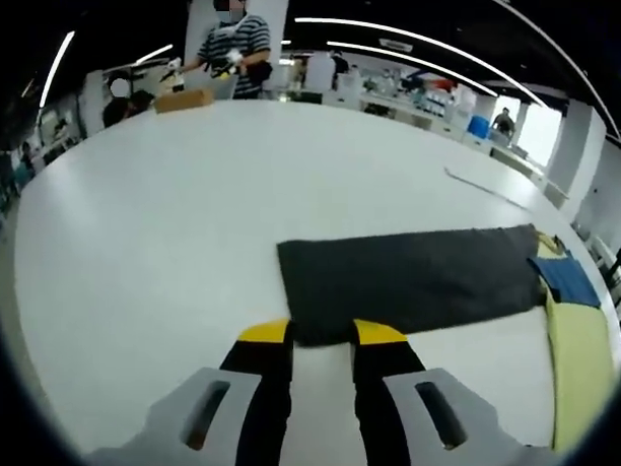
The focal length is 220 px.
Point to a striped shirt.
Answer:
(235, 43)

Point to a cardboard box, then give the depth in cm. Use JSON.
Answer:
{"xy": [183, 100], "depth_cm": 77.6}

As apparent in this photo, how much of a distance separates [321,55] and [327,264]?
241.4cm

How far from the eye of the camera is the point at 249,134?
0.457 m

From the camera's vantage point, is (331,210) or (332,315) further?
(331,210)

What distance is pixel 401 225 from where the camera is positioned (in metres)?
0.227

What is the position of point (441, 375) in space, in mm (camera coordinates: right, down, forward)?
(47, 52, 55)

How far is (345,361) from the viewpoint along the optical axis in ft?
0.370

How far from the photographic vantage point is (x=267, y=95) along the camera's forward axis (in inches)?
84.99

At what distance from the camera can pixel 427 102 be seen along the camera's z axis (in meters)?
3.736

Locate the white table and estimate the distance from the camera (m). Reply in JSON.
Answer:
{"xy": [169, 246], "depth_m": 0.173}

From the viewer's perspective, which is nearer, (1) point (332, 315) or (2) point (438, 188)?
(1) point (332, 315)

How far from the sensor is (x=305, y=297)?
145 mm

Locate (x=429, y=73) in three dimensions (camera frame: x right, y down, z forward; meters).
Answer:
(3.056, -4.191, 3.837)

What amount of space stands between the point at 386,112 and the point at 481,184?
4491 millimetres

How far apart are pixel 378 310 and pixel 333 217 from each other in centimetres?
11.7

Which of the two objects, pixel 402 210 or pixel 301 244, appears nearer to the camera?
pixel 301 244

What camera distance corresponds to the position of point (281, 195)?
259 mm

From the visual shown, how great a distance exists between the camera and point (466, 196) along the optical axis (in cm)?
31.4

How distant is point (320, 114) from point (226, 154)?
1.582 ft
